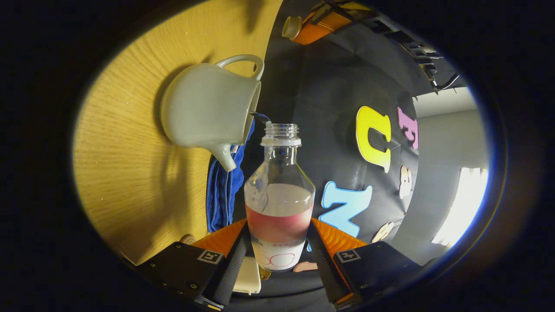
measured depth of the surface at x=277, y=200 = 3.5 in
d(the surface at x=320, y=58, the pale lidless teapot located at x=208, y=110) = 31.3 in
